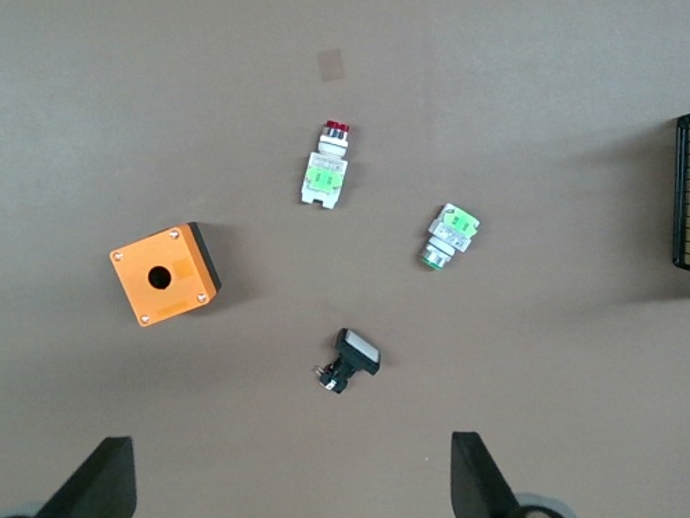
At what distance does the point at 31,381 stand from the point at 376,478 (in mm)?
393

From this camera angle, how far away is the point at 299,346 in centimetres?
57.7

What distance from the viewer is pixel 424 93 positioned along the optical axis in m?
0.54

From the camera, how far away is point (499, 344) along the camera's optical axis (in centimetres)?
58.5

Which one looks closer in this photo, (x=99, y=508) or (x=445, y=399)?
(x=99, y=508)

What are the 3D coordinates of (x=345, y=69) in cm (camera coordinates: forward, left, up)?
(53.0, 0.0, 18.9)

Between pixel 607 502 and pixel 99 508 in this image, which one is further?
pixel 607 502

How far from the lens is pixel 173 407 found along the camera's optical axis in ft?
1.91

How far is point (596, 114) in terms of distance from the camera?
1.794ft

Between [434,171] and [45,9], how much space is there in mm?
418

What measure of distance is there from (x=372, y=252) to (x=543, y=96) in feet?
0.77

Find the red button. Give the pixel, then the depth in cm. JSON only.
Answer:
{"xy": [327, 166], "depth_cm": 51.8}

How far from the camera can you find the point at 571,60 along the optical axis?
1.761 ft

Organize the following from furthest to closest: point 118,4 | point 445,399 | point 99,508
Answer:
1. point 445,399
2. point 118,4
3. point 99,508

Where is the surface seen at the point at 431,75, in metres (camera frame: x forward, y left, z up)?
(0.534, -0.086, 0.184)

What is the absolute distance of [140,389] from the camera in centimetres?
57.8

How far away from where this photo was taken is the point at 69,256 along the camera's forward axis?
551mm

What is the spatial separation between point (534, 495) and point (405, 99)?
456mm
